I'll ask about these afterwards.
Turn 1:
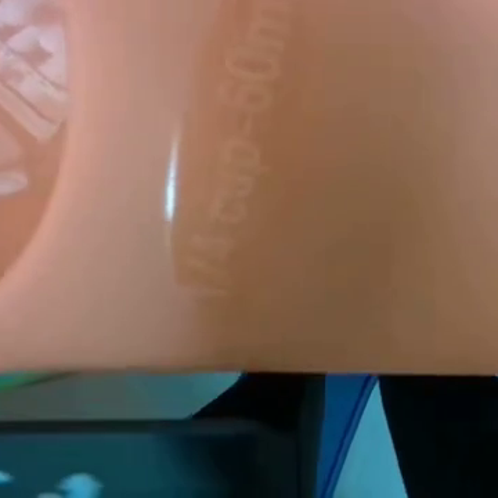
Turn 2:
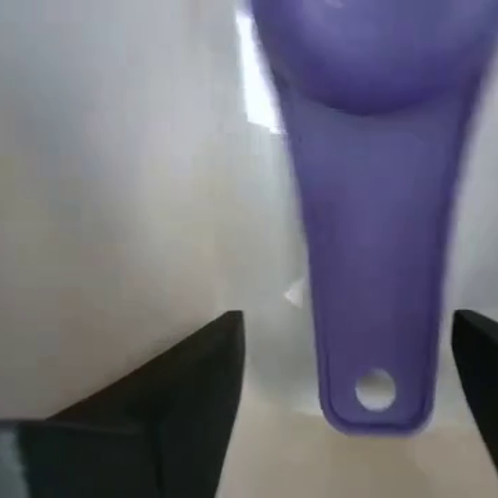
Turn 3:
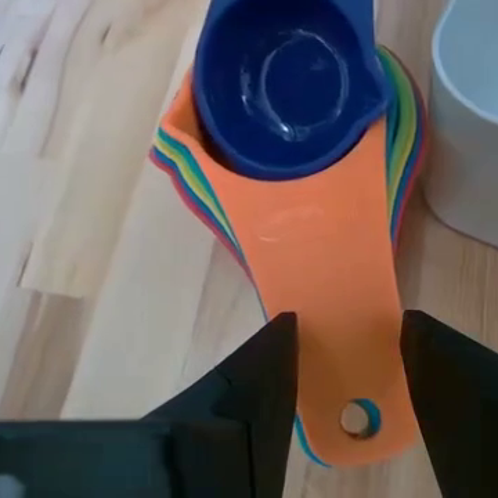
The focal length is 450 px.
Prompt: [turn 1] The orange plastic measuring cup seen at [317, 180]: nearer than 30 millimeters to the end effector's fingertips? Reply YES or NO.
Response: NO

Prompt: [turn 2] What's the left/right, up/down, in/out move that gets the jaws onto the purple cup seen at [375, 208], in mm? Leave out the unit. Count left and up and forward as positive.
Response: [-5, 31, -1]

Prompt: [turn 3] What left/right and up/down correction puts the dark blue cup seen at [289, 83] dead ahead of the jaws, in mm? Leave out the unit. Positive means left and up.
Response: [15, 57]

